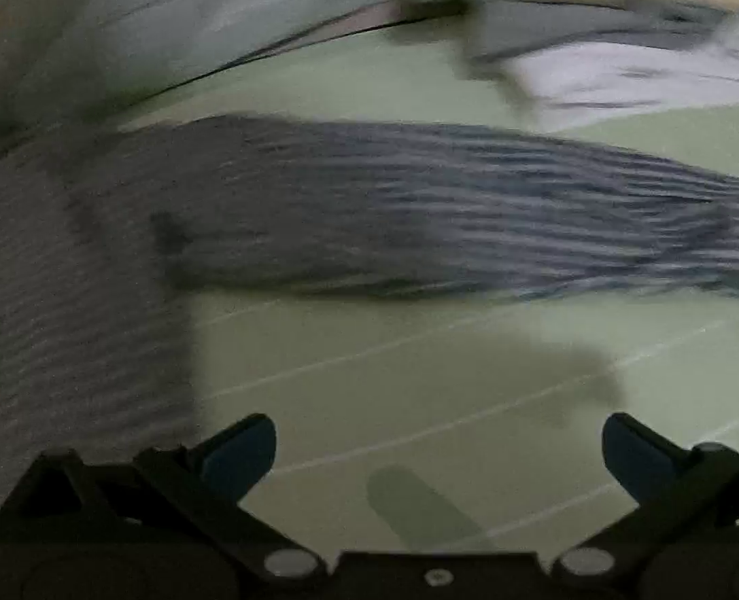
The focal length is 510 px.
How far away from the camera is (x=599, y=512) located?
15.6 centimetres

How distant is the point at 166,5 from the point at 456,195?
1.227 feet

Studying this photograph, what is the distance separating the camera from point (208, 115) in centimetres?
44.6

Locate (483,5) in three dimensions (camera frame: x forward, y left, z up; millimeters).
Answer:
(338, -82, 230)

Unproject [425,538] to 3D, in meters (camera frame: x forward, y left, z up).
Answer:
(0.166, -0.018, -0.086)

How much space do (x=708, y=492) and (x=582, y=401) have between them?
129 mm

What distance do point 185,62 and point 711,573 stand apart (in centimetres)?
58.2

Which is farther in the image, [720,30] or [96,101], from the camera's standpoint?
[96,101]

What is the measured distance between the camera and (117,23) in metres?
0.406

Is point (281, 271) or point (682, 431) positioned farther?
point (281, 271)

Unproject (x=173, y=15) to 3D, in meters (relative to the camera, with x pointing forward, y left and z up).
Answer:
(0.427, 0.209, 0.283)

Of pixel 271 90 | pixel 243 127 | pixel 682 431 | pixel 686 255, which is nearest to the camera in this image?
pixel 682 431

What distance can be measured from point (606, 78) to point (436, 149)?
13.6 cm

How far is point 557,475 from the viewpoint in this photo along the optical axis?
17.1 cm

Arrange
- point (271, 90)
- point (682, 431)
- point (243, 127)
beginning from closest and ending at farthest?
point (682, 431)
point (243, 127)
point (271, 90)

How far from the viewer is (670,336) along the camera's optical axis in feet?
0.649

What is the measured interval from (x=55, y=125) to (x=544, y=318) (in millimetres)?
563

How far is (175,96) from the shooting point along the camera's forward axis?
501 mm

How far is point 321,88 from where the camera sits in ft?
1.445

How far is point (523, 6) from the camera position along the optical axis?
1.046 feet

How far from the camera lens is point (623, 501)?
15.7 cm

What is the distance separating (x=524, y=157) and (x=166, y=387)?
9.29 inches

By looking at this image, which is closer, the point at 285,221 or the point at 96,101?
the point at 285,221
